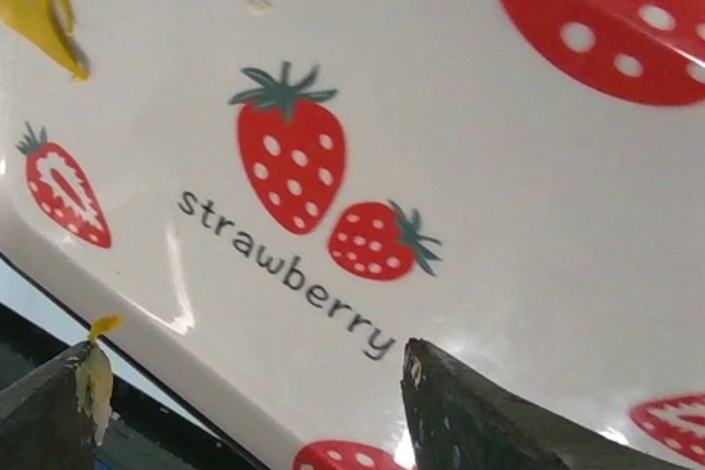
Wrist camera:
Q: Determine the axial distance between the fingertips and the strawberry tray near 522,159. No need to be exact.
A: Along the gripper's pointing direction, the strawberry tray near 522,159 lies ahead of the fingertips by 3 in.
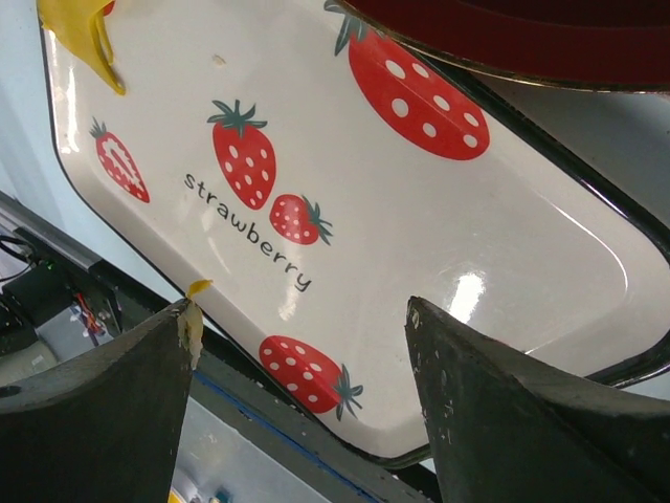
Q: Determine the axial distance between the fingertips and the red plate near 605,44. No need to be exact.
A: Along the gripper's pointing direction, the red plate near 605,44 lies ahead of the fingertips by 2 in.
